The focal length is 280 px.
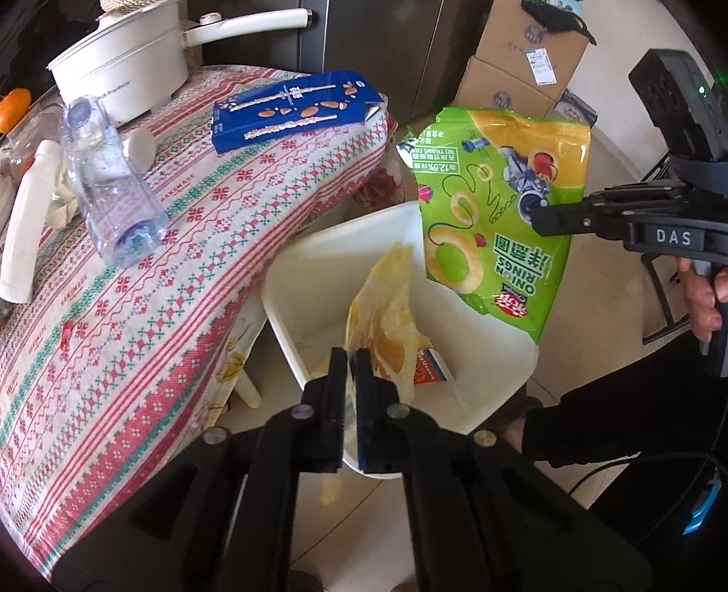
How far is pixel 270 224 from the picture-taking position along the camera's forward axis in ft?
0.633

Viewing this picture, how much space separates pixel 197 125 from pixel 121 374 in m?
0.283

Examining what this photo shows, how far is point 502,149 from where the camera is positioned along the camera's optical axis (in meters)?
0.152

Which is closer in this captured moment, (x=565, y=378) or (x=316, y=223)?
(x=316, y=223)

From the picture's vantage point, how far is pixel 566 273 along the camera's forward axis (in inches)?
25.26

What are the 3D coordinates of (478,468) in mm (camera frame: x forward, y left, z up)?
(54, -32, -45)

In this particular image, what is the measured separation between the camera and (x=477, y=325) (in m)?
0.310

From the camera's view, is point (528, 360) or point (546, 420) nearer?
point (528, 360)

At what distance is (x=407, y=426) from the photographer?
0.238 ft

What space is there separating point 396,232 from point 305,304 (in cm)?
13.0

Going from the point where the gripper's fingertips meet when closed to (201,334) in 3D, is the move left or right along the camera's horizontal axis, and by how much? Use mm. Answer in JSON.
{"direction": "left", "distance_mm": 97}

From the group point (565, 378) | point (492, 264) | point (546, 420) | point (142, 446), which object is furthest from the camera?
point (565, 378)

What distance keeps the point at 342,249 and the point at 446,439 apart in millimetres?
234

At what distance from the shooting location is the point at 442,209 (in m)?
0.213

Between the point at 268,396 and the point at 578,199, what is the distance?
468mm

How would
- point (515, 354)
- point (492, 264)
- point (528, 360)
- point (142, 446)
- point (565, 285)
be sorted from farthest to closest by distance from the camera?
point (565, 285) → point (515, 354) → point (528, 360) → point (492, 264) → point (142, 446)

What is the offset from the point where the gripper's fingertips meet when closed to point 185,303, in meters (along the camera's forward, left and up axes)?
(0.036, 0.113, 0.024)

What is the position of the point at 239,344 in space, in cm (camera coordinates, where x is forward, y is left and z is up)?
(23.1, 10.1, -5.2)

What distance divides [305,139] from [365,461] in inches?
10.60

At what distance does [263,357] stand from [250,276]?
0.303 metres

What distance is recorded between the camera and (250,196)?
21.0 centimetres

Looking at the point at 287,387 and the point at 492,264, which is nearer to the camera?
the point at 492,264

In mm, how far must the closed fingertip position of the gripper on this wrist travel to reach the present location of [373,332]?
32

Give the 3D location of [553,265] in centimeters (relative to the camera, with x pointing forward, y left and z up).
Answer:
(16.6, -14.8, 1.5)

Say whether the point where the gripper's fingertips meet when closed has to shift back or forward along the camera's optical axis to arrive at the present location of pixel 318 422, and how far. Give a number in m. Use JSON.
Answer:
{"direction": "back", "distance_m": 0.053}

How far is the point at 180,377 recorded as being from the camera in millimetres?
149

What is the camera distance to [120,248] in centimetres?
17.4
